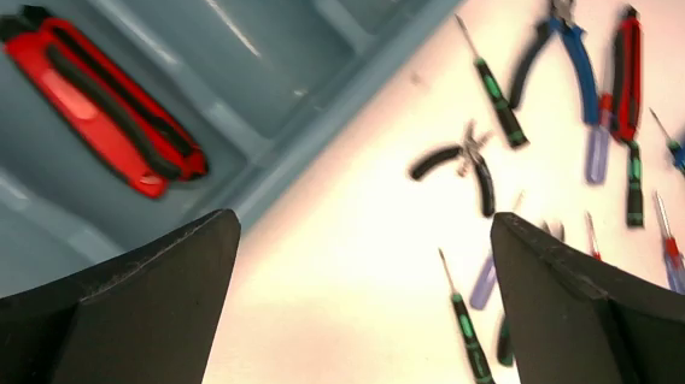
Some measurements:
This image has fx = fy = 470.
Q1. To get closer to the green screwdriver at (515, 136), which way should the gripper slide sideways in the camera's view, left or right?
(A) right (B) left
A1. (A) right

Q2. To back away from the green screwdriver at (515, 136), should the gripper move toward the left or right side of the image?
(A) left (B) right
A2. (A) left

